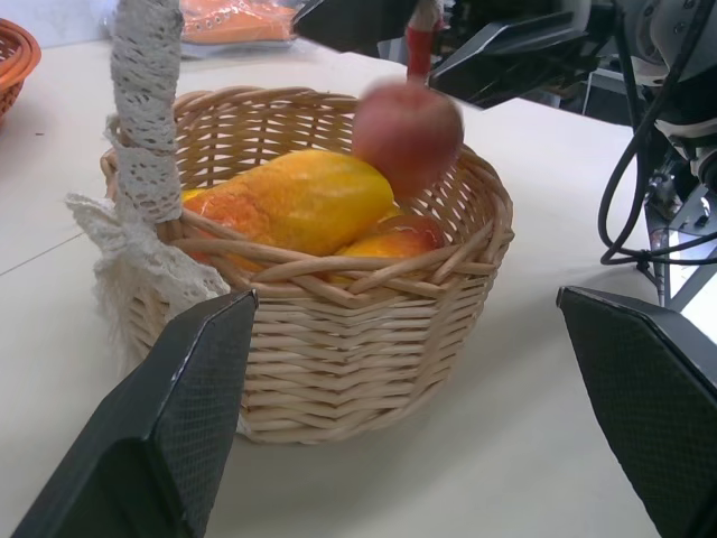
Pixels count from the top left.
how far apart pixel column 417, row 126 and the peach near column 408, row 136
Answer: 0.7 cm.
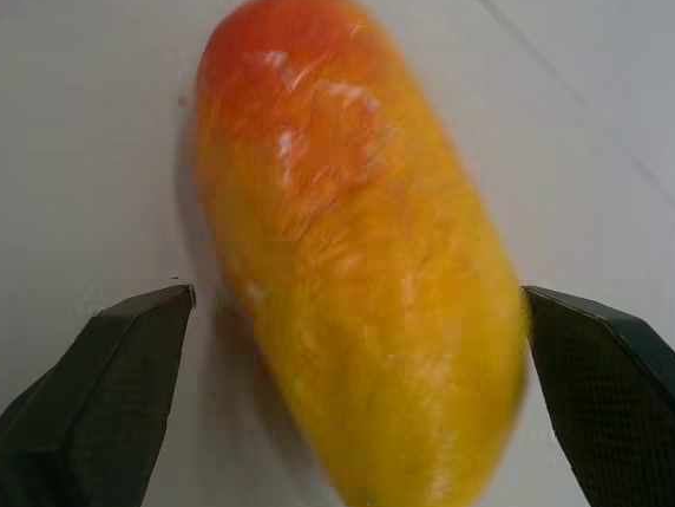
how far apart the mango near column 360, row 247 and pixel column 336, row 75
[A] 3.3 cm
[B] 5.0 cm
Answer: [A] 3.3 cm
